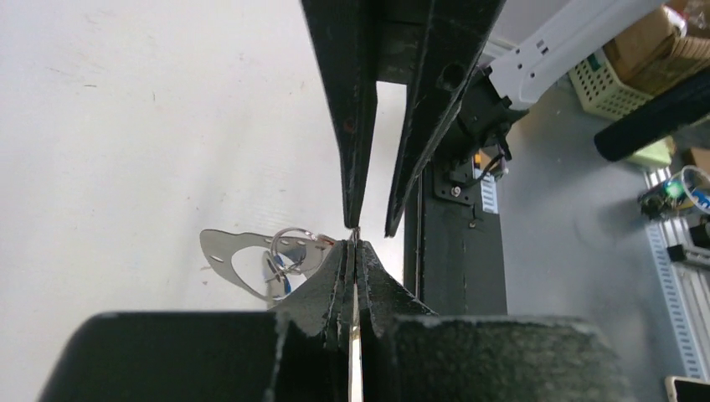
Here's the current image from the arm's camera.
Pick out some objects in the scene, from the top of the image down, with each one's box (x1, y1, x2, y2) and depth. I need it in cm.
clear plastic container: [638, 165, 710, 220]; 62.1 cm
silver metal bracket: [200, 229, 331, 303]; 40.5 cm

